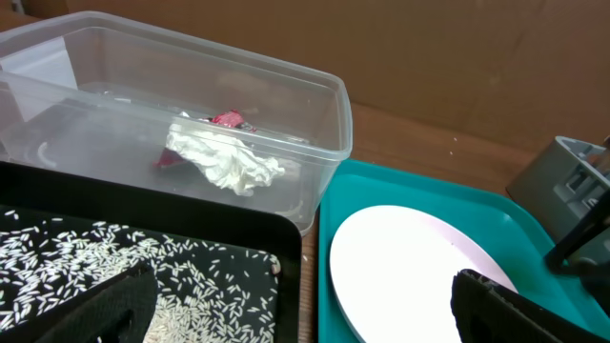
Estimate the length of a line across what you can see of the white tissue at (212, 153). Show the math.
Real span: about 9.3 cm
Opposite edges: (169, 131), (270, 184)
Span in the image = sqrt((270 - 169)^2 + (184 - 131)^2) = 114 px
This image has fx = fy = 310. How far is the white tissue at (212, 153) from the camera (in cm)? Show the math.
Depth = focal length * real span / span in the image = 310 * 9.3 / 114 = 25.3 cm
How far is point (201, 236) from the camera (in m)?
0.28
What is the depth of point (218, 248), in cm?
27.4
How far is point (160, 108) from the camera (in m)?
0.41
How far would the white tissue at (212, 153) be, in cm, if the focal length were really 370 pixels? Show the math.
Depth = focal length * real span / span in the image = 370 * 9.3 / 114 = 30.2 cm
